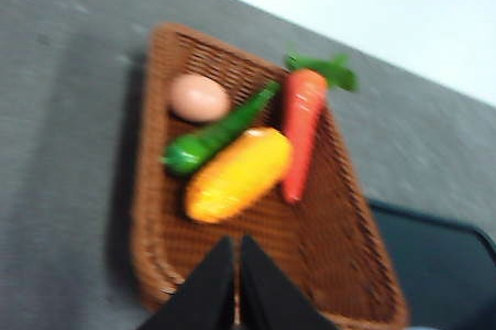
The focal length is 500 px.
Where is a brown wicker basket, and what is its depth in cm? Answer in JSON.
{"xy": [330, 244], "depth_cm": 40.7}
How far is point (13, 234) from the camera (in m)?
0.315
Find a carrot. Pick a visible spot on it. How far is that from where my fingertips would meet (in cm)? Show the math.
Where the fingertips would meet: at (241, 249), depth ≈ 12.3 cm
Carrot: at (299, 130), depth ≈ 46.5 cm
Ahead = object depth − fingertip depth = 46.5 − 12.3 = 34.2 cm
Right of the fingertips ≈ 5.7 cm
Down from the fingertips ≈ -2.9 cm
Distance = √(ahead² + right² + down²) = √(34.2² + 5.7² + (-2.9)²) = 34.8 cm
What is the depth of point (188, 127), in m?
0.460
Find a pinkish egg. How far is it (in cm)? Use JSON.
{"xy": [199, 97], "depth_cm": 44.5}
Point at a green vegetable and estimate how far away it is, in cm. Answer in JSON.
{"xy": [216, 134], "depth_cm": 42.1}
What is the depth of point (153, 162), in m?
0.325
